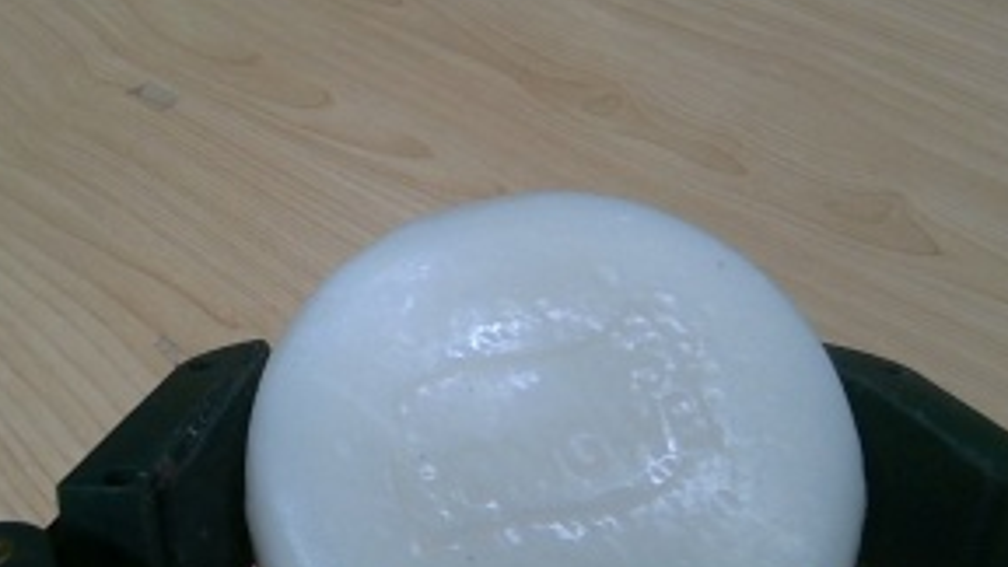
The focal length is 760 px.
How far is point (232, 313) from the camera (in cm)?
24.5
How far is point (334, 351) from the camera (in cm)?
7.9
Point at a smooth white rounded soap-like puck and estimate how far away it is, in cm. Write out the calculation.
Pixel: (558, 474)
Edge pixels: (250, 486), (862, 486)
Size in the image = 862 − 250 = 612 px
Actual size ≈ 6.1 cm
Depth = focal length × actual size ÷ size in the image = 760 × 6.1 ÷ 612 = 7.6 cm
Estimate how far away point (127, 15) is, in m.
0.327
